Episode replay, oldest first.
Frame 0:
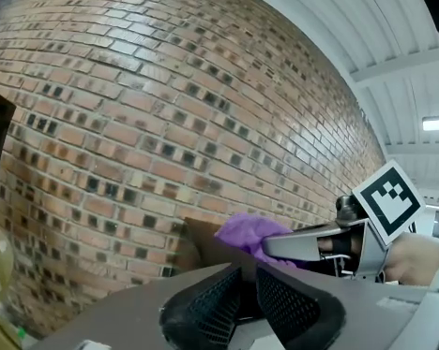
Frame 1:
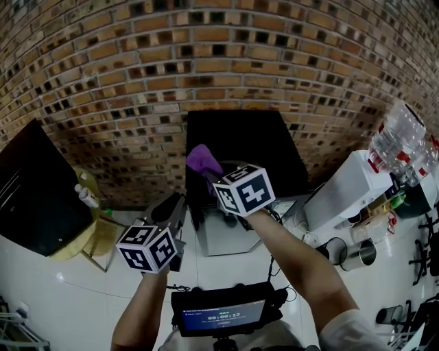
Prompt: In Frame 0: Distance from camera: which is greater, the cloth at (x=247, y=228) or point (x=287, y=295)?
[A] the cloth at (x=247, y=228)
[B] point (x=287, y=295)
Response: [A]

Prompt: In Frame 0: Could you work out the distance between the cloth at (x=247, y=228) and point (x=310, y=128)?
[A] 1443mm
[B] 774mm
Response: [B]

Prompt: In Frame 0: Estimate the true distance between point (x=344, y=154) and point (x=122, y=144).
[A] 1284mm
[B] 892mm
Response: [A]

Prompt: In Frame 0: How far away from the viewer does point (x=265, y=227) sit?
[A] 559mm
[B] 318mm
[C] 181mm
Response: [C]

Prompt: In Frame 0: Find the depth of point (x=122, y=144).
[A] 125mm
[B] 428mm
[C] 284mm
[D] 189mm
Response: [B]

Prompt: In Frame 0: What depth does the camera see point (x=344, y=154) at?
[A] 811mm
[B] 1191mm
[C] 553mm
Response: [A]

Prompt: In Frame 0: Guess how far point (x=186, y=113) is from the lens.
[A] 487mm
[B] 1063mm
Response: [A]

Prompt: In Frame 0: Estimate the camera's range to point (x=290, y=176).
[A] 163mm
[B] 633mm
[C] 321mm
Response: [B]

